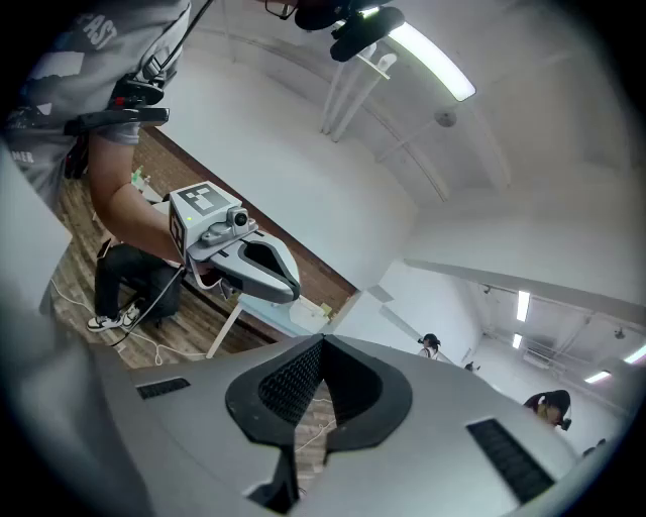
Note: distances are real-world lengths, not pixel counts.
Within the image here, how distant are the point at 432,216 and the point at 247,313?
289.5 centimetres

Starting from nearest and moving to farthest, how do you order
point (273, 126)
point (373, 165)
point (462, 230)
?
point (462, 230) → point (273, 126) → point (373, 165)

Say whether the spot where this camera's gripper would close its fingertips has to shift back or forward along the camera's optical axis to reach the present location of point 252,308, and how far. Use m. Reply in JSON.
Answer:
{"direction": "forward", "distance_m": 0.992}

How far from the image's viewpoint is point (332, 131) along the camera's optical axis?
1657 mm

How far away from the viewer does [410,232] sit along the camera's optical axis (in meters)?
2.132

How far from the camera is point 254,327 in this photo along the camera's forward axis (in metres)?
1.886

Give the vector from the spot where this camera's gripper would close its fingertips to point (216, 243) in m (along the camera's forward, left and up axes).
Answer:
(0.054, 0.121, 0.074)

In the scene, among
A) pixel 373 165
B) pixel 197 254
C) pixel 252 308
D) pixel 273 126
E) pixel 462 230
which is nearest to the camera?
pixel 197 254

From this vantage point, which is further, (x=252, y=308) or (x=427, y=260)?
(x=427, y=260)

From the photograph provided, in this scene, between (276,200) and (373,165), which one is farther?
(373,165)

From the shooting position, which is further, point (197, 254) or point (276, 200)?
point (276, 200)

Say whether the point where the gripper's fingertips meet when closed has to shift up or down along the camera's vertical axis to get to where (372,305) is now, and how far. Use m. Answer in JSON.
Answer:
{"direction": "down", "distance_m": 0.588}

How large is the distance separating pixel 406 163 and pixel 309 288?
2.148m

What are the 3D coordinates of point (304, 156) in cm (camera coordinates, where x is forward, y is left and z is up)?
(167.4, 24.3, 130.8)

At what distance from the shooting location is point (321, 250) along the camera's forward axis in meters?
1.875

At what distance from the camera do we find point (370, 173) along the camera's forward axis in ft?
6.303

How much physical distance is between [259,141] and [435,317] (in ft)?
13.778

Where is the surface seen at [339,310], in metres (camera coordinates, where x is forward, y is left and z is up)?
(2.200, -0.234, -0.732)

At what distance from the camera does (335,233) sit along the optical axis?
189.3 cm

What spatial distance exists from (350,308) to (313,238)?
1.075 m

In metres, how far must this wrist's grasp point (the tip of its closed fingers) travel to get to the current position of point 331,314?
2.198

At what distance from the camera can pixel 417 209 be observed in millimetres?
2198

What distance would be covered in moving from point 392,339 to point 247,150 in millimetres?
3697

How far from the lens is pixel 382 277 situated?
75.96 inches

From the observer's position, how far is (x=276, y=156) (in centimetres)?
159.1

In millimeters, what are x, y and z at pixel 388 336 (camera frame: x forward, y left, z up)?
(2496, -1165, -1373)

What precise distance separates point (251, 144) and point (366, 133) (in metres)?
1.494
